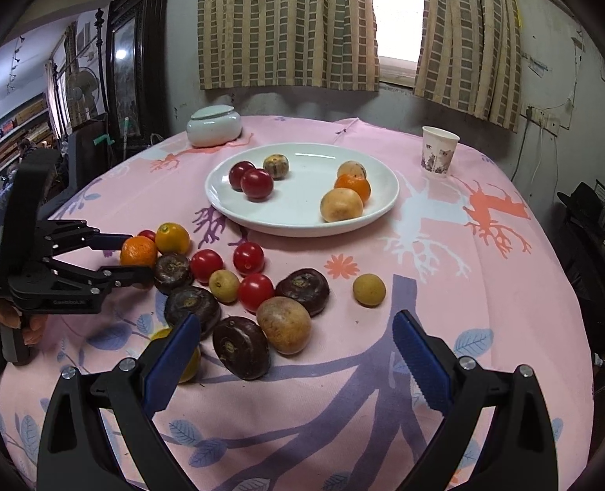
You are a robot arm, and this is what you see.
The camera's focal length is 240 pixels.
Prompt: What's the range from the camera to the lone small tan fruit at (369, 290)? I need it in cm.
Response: 18

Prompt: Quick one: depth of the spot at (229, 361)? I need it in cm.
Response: 14

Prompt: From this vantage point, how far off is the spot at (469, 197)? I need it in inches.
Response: 12

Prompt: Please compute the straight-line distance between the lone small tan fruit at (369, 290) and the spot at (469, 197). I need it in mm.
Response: 272

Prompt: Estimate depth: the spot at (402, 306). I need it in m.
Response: 0.18

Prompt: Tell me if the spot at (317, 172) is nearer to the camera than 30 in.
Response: yes

